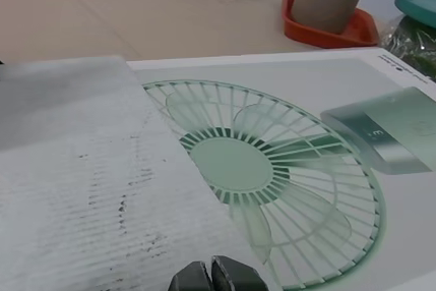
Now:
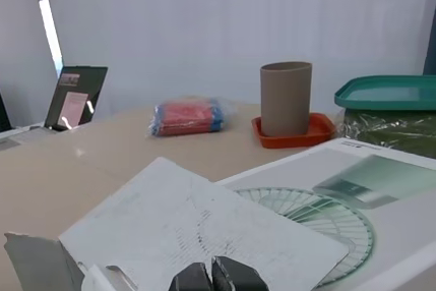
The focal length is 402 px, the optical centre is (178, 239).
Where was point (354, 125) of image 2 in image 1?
[405, 42]
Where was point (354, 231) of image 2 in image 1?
[356, 206]
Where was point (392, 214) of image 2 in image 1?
[416, 193]
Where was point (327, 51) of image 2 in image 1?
out of view
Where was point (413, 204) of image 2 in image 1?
out of view
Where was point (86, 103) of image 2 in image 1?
out of view
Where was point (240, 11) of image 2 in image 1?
out of view
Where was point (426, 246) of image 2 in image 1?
out of view
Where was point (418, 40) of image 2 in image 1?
out of view
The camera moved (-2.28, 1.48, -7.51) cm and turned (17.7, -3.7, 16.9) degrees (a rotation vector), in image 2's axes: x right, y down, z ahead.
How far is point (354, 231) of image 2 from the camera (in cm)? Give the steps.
Same point in image 1: (356, 206)
Lens distortion: small
With the camera's turn undone = (356, 206) rotated by (-17.7, 3.7, -16.9) degrees = (389, 274)
Parallax in y = 274 - 231 = 43 px
Pixels from centre = 274 - 239 = 35 px
Depth = (focal length × move down - pixels from centre × move ahead) / parallax = (402 × 1.48 - 35 × (-7.51)) / 43 = (594.96 - (-262.85)) / 43 = 857.81 / 43 = 19.9 cm
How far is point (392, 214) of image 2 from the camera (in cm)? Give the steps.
Same point in image 1: (416, 193)
Lens distortion: small
With the camera's turn undone = (416, 193) rotated by (-17.7, 3.7, -16.9) degrees = (442, 243)
Parallax in x = 442 - 392 = 50 px
Pixels from centre = 442 - 178 = 264 px
Depth = (focal length × move right - pixels from centre × move ahead) / parallax = (402 × (-2.28) - 264 × (-7.51)) / 50 = (-916.56 - (-1982.64)) / 50 = 1066.08 / 50 = 21.3 cm
